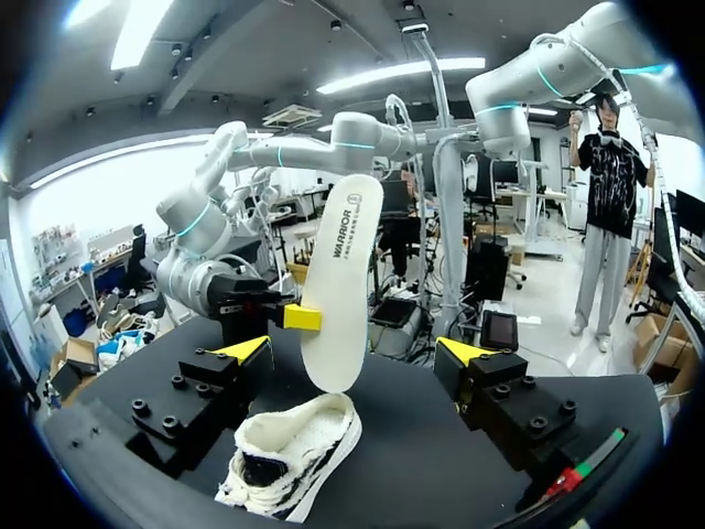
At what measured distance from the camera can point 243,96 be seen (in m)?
3.66

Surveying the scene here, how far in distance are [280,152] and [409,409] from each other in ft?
2.23

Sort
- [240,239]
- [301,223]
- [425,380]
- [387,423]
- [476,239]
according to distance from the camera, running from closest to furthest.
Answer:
[387,423] → [425,380] → [476,239] → [240,239] → [301,223]

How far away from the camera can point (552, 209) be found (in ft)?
12.77

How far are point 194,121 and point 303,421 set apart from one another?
5.06 metres

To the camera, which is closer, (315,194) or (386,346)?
(386,346)

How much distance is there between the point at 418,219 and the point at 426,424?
4.384 feet

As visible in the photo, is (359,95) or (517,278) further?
(359,95)

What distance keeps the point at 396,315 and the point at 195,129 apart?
4774 millimetres

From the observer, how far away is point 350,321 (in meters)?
0.23

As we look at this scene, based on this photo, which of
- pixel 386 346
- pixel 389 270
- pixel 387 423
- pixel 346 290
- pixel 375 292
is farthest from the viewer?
pixel 389 270

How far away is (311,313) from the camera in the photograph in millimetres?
246

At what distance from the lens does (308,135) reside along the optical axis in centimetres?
576.3

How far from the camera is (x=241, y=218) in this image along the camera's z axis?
1907 mm

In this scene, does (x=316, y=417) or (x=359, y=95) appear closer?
(x=316, y=417)

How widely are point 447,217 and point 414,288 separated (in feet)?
1.91

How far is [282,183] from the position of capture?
18.396ft

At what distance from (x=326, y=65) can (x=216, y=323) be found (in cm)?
455.8

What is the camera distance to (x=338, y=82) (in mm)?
2727

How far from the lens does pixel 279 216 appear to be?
238.7 centimetres

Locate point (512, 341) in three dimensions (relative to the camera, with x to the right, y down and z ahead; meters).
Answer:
(0.719, 0.377, 0.834)

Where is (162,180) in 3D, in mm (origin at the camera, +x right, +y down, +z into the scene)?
(-3649, -1484, 3110)

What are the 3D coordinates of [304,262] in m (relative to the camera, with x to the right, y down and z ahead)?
(-0.527, 0.047, 2.412)
